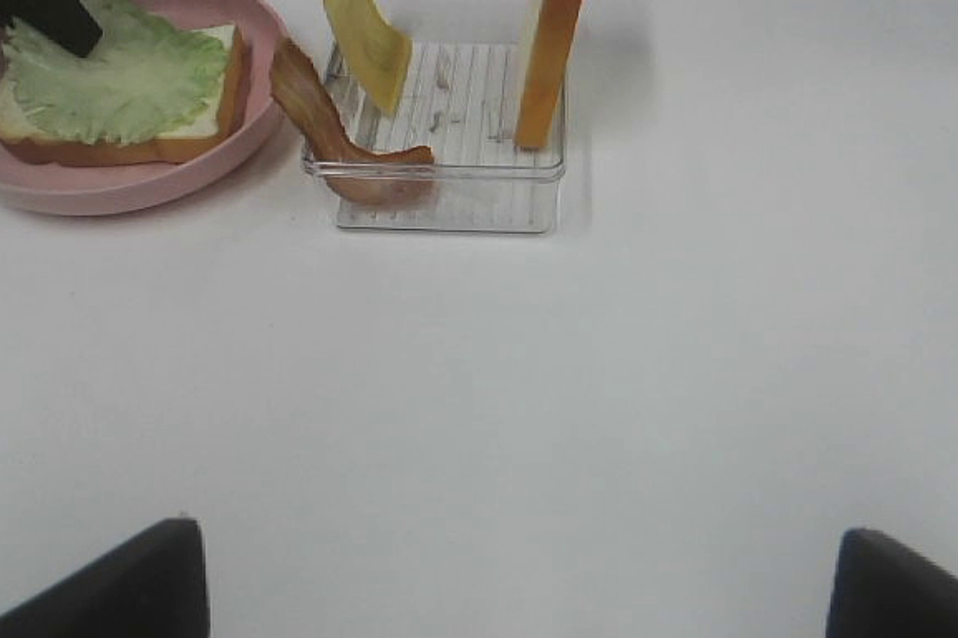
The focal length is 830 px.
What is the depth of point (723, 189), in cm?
46.4
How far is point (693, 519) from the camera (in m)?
0.351
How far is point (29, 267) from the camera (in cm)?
43.6
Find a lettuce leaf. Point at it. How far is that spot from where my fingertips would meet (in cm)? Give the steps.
Where the fingertips would meet: pixel (527, 584), depth ≈ 12.0 cm
Lettuce leaf: pixel (148, 78), depth ≈ 47.7 cm
Ahead = object depth - fingertip depth = 47.7 - 12.0 = 35.7 cm
Right of the fingertips ≈ -21.5 cm
Down from the fingertips ≈ -19.7 cm
Straight-line distance = √(ahead² + right² + down²) = √(35.7² + (-21.5)² + (-19.7)²) = 46.1 cm
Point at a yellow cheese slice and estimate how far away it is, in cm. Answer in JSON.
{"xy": [377, 50], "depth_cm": 49.8}
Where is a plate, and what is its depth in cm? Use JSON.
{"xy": [52, 189], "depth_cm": 43.1}
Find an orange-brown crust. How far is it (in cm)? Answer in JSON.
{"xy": [163, 149], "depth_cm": 46.5}
